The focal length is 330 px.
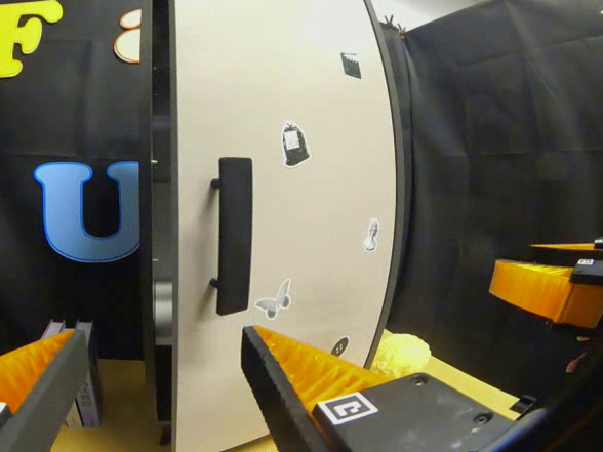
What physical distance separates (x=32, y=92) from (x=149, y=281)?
27.18 inches

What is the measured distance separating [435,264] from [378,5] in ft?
3.820

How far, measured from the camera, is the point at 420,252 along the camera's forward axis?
1.069 m

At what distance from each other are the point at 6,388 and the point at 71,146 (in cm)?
79.8

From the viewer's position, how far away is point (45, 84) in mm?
571

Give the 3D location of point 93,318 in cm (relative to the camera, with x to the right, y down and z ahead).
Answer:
(-52.7, 31.2, 73.3)

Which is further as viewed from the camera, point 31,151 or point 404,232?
point 404,232

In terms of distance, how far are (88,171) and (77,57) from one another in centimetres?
37.3

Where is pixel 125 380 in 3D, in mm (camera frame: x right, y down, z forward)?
(-393, 481, 683)

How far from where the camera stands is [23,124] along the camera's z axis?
557 millimetres

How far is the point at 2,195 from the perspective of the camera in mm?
559

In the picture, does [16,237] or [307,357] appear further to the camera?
[16,237]

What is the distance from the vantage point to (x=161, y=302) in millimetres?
406

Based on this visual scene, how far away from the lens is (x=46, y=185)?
0.616 meters

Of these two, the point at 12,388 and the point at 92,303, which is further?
the point at 92,303

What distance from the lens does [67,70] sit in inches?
23.46

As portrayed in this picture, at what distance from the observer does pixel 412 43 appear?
1015 mm
